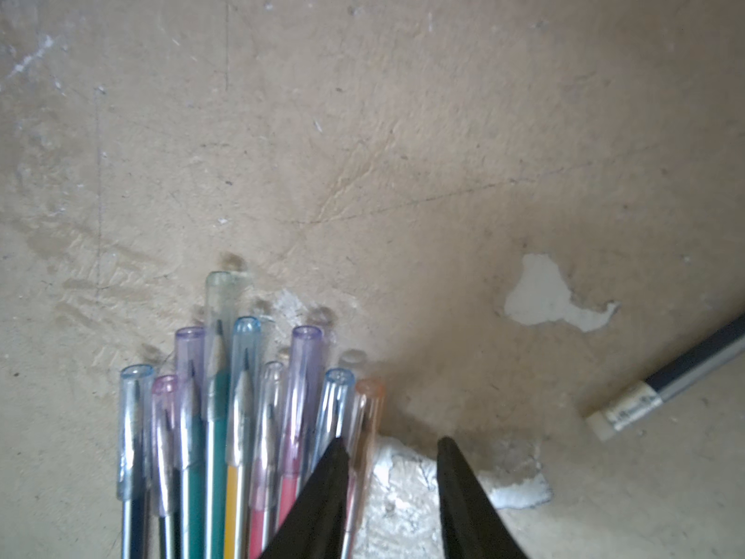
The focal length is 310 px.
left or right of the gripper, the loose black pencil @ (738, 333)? right
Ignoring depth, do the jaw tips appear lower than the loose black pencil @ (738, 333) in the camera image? yes
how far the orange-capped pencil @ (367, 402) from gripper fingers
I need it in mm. 17 mm
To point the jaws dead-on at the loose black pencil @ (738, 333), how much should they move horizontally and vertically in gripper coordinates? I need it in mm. 95 mm right; 37 mm up
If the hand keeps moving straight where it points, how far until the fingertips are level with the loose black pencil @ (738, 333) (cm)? 0.9 cm
